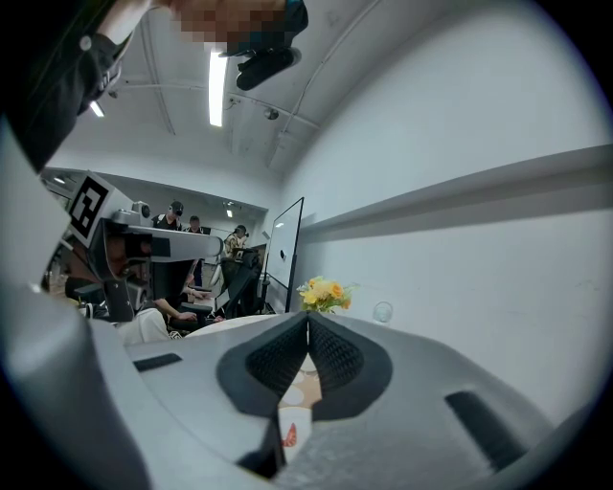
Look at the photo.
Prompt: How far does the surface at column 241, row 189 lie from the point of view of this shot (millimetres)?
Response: About 2874 millimetres

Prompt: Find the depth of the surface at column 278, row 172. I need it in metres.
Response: About 3.284 metres

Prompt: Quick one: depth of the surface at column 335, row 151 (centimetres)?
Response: About 128.7 centimetres

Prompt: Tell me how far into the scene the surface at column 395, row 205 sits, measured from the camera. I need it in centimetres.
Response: About 74.1 centimetres

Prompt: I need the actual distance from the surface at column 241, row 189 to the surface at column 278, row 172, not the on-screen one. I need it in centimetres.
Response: About 98.1 centimetres

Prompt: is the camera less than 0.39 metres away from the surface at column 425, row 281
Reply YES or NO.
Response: NO

